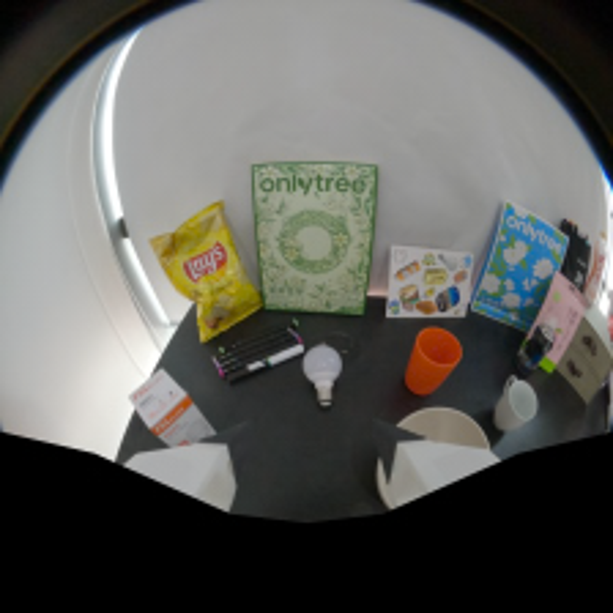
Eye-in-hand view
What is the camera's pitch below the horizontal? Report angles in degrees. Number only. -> 40
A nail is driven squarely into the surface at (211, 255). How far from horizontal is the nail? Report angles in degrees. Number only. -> 27
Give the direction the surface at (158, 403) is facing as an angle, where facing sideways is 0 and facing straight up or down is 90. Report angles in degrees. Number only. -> 87
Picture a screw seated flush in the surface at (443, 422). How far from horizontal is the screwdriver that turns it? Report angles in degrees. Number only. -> 22
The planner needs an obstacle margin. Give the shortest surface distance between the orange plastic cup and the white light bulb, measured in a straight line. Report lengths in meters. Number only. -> 0.097
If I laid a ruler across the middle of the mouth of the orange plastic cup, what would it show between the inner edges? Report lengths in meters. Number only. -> 0.069
